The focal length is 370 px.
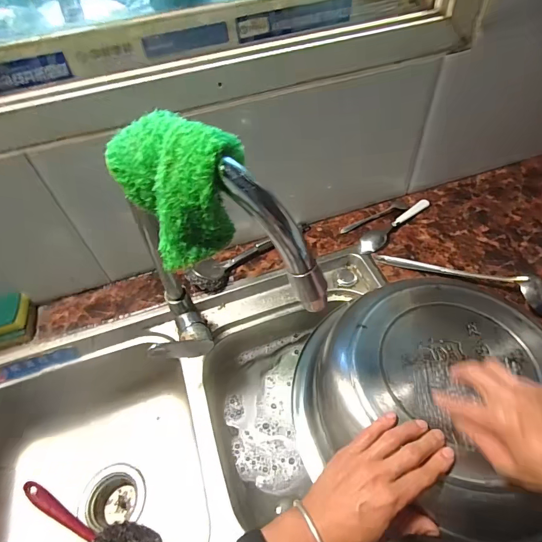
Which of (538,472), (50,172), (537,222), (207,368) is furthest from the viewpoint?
(537,222)

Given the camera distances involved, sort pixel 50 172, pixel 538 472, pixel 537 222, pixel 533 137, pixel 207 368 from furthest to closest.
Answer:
1. pixel 533 137
2. pixel 537 222
3. pixel 207 368
4. pixel 50 172
5. pixel 538 472

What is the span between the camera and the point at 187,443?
69.2cm

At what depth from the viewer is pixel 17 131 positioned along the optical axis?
46.9cm

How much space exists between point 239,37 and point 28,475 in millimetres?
748

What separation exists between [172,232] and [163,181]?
0.037 m

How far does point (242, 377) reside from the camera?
63.8 centimetres

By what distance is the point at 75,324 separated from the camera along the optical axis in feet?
1.966

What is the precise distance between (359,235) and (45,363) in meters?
0.561

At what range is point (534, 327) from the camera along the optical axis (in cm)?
42.7

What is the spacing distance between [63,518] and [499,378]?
2.227ft

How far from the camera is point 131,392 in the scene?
76.5 centimetres

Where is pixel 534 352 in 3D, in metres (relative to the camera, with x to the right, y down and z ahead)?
(0.291, 0.089, 0.404)

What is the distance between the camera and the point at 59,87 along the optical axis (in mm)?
460

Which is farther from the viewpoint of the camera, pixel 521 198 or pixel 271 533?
pixel 521 198

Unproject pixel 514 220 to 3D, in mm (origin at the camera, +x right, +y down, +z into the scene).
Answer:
(452, -94, 676)

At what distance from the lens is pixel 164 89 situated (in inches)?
22.67

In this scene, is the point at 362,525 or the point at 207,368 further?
the point at 207,368

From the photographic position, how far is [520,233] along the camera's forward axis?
0.653 m

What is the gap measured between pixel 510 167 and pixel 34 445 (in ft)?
3.475

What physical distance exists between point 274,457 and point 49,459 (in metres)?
0.394

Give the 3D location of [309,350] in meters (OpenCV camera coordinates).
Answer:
(0.055, 0.113, 0.527)

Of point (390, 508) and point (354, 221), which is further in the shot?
point (354, 221)
